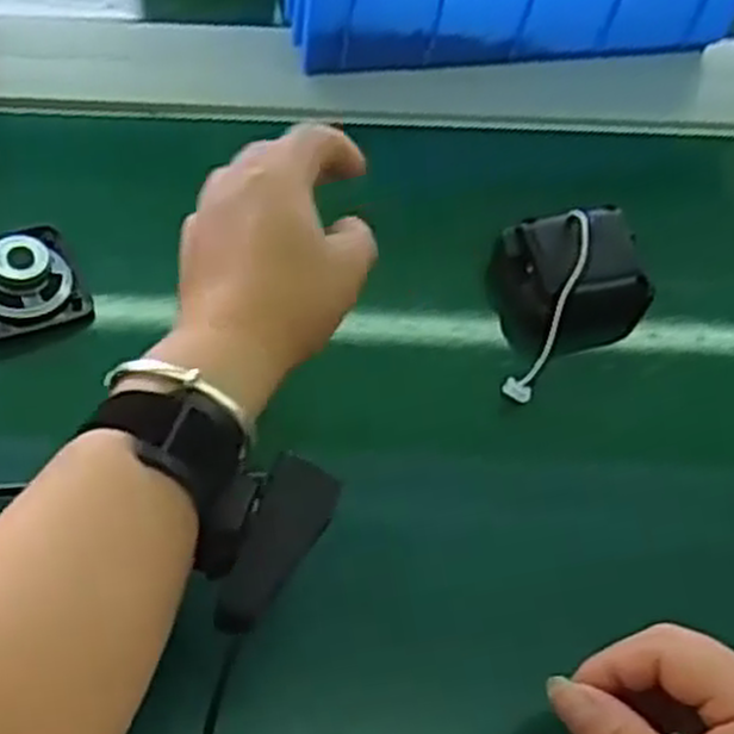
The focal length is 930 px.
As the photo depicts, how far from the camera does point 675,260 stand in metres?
1.145

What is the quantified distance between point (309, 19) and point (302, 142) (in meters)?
0.253

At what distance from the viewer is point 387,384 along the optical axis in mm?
528

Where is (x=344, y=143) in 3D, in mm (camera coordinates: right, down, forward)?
(-14, -92, 439)

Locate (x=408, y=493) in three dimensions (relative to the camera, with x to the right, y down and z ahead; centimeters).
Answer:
(2.0, 7.2, 52.0)

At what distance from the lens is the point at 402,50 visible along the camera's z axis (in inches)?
26.51

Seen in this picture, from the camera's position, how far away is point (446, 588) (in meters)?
0.506

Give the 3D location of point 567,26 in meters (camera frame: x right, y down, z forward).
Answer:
(0.115, -0.203, 0.687)

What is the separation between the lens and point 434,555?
511 mm

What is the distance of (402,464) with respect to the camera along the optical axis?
0.522m

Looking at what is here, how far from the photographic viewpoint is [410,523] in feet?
1.698

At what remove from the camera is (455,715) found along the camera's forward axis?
1.596ft

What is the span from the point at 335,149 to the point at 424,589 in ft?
0.752

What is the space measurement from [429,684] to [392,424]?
142 millimetres

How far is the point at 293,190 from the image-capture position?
1.312 ft
